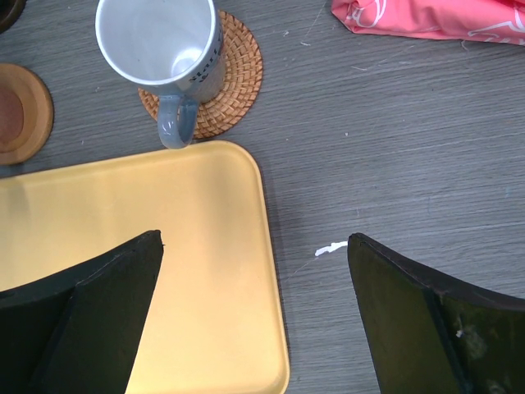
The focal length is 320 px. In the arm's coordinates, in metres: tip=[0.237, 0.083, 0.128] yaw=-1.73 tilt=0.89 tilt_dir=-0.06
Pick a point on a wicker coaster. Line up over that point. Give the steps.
Wicker coaster: pixel (219, 114)
Spot straight below the gripper: (272, 224)
Gap right in the image: about -0.043 m
Gap up in the image: about 0.090 m
Image right, in the arm's axes = (cos(yaw), sin(yaw)) = (cos(-1.73), sin(-1.73)) = (-0.159, -0.987)
Image up, in the arm's axes = (-sin(yaw), cos(yaw)) = (0.987, -0.159)
Move = gap right * image right + gap up * image up = -0.043 * (-0.159, -0.987) + 0.090 * (0.987, -0.159) = (0.096, 0.028) m
Goal = tip + move = (0.237, 0.083) + (0.096, 0.028) = (0.333, 0.111) m
Length of the move = sqrt(0.096^2 + 0.028^2) = 0.100 m
Lined up already (within 0.02 m)? 0.100 >= 0.02, so no
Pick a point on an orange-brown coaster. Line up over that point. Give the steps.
Orange-brown coaster: pixel (20, 84)
Spot straight below the gripper: (272, 224)
Gap right in the image: about -0.221 m
Gap up in the image: about 0.122 m
Image right, in the arm's axes = (cos(yaw), sin(yaw)) = (cos(-1.73), sin(-1.73)) = (-0.159, -0.987)
Image up, in the arm's axes = (-sin(yaw), cos(yaw)) = (0.987, -0.159)
Move = gap right * image right + gap up * image up = -0.221 * (-0.159, -0.987) + 0.122 * (0.987, -0.159) = (0.156, 0.199) m
Goal = tip + move = (0.237, 0.083) + (0.156, 0.199) = (0.393, 0.282) m
Length of the move = sqrt(0.156^2 + 0.199^2) = 0.253 m
Lined up already (within 0.02 m)? 0.253 >= 0.02, so no
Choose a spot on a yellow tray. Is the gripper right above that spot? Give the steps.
Yellow tray: pixel (214, 338)
Spot straight below the gripper: (272, 224)
Gap right in the image: about -0.050 m
Gap up in the image: about -0.097 m
Image right, in the arm's axes = (cos(yaw), sin(yaw)) = (cos(-1.73), sin(-1.73)) = (-0.159, -0.987)
Image up, in the arm's axes = (-sin(yaw), cos(yaw)) = (0.987, -0.159)
Move = gap right * image right + gap up * image up = -0.050 * (-0.159, -0.987) + (-0.097) * (0.987, -0.159) = (-0.088, 0.065) m
Goal = tip + move = (0.237, 0.083) + (-0.088, 0.065) = (0.149, 0.148) m
Length of the move = sqrt((-0.088)^2 + 0.065^2) = 0.109 m
Lined up (within 0.02 m)? 0.109 >= 0.02, so no
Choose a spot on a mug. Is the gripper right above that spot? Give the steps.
Mug: pixel (162, 44)
Spot straight below the gripper: (272, 224)
Gap right in the image: about -0.079 m
Gap up in the image: about 0.136 m
Image right, in the arm's axes = (cos(yaw), sin(yaw)) = (cos(-1.73), sin(-1.73)) = (-0.159, -0.987)
Image up, in the arm's axes = (-sin(yaw), cos(yaw)) = (0.987, -0.159)
Move = gap right * image right + gap up * image up = -0.079 * (-0.159, -0.987) + 0.136 * (0.987, -0.159) = (0.147, 0.056) m
Goal = tip + move = (0.237, 0.083) + (0.147, 0.056) = (0.384, 0.139) m
Length of the move = sqrt(0.147^2 + 0.056^2) = 0.157 m
Lined up (within 0.02 m)? 0.157 >= 0.02, so no
